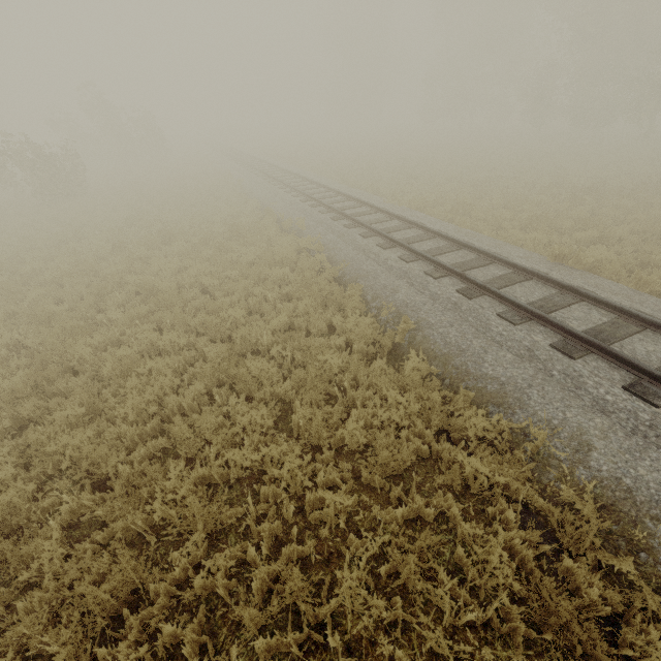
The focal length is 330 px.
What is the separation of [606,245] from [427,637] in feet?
41.3

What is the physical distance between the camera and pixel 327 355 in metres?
6.39

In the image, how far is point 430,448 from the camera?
5215 mm

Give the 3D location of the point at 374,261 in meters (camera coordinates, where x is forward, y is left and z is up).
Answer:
(10.02, -1.33, 2.08)

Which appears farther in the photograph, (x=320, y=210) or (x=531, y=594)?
(x=320, y=210)

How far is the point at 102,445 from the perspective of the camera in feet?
16.1

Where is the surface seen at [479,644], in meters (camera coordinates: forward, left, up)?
(3.33, -1.50, -3.17)

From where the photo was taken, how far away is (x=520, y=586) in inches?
140

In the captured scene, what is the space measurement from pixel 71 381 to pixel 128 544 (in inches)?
153

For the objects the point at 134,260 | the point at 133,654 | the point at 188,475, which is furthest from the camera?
the point at 134,260

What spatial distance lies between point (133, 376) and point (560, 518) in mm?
6955

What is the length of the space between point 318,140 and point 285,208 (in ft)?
111

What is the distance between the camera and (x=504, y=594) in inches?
130

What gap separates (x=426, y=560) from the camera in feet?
12.3

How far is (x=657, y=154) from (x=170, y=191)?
106 ft

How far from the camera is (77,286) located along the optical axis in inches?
401

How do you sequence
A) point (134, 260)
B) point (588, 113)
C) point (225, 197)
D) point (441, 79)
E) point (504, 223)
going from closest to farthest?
point (134, 260) → point (504, 223) → point (225, 197) → point (588, 113) → point (441, 79)

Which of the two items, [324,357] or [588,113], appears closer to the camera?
[324,357]

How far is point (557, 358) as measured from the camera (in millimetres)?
5773

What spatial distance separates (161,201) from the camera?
18953mm

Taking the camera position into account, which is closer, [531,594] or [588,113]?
[531,594]

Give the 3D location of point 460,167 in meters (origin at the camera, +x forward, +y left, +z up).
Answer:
(21.59, -8.47, 10.63)
